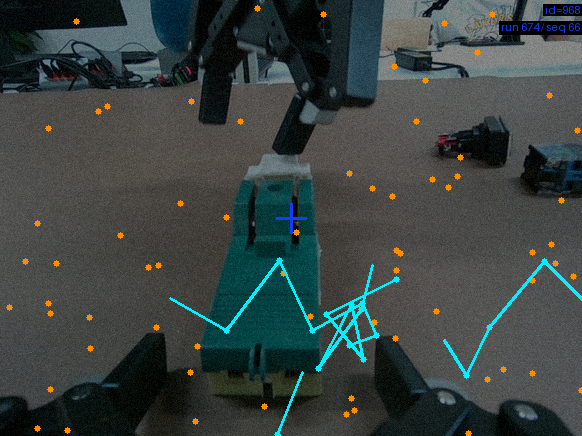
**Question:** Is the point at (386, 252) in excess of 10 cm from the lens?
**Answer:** Yes

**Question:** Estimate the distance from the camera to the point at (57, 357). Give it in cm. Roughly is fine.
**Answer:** 15

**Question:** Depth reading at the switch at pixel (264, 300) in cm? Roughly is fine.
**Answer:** 14

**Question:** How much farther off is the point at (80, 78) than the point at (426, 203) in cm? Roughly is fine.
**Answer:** 43

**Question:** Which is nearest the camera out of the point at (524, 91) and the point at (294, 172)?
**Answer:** point at (294, 172)

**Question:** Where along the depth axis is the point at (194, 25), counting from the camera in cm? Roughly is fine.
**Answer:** 25

